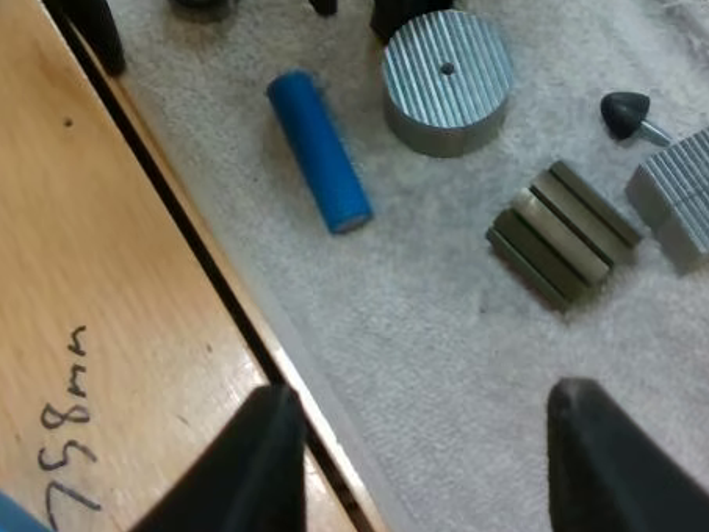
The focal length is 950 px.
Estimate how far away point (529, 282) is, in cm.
35.6
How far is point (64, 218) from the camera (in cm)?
36.6
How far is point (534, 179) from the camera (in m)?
0.34
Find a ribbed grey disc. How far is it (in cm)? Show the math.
Position in the image: (448, 69)
Edge pixels: (447, 11), (447, 155)
Size in pixels = 155 - 11 = 144 px
Real size ~ 5.5 cm
Distance = focal length * real size / size in pixels = 950 * 5.5 / 144 = 36.3 cm
